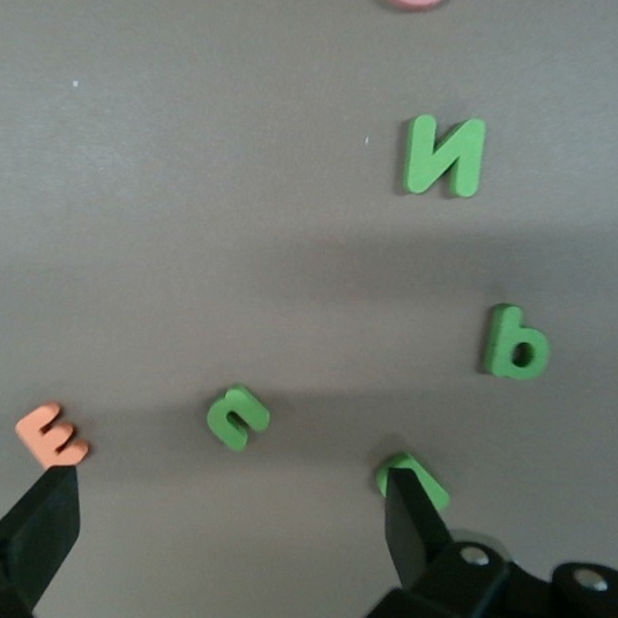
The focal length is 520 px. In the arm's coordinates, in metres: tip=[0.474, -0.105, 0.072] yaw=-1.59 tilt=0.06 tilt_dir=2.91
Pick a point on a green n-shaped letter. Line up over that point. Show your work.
Green n-shaped letter: pixel (219, 420)
Where the gripper would land: (244, 412)
Error right in the picture ≈ -0.012 m
Error up in the picture ≈ -0.003 m
Picture right, in the arm's axes = (cos(yaw), sin(yaw)) = (cos(-1.59), sin(-1.59)) = (-0.019, -1.000)
Picture up, in the arm's axes = (-sin(yaw), cos(yaw)) = (1.000, -0.019)
Move = error right × picture right + error up × picture up = -0.012 × (-0.019, -1.000) + (-0.003) × (1.000, -0.019) = (-0.003, 0.012) m
Goal = tip + move = (0.474, -0.105) + (-0.003, 0.012) = (0.471, -0.093) m
Length of the move = √((-0.003)² + 0.012²) = 0.012 m
Lined up before the move (within 0.02 m)? 0.012 < 0.02, so yes
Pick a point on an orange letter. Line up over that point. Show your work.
Orange letter: pixel (51, 436)
Where the gripper would land: (244, 412)
Error right in the picture ≈ -0.091 m
Error up in the picture ≈ -0.011 m
Picture right, in the arm's axes = (cos(yaw), sin(yaw)) = (cos(-1.59), sin(-1.59)) = (-0.019, -1.000)
Picture up, in the arm's axes = (-sin(yaw), cos(yaw)) = (1.000, -0.019)
Move = error right × picture right + error up × picture up = -0.091 × (-0.019, -1.000) + (-0.011) × (1.000, -0.019) = (-0.009, 0.091) m
Goal = tip + move = (0.474, -0.105) + (-0.009, 0.091) = (0.465, -0.014) m
Length of the move = √((-0.009)² + 0.091²) = 0.091 m
Lined up before the move (within 0.02 m)? 0.091 ≥ 0.02, so no
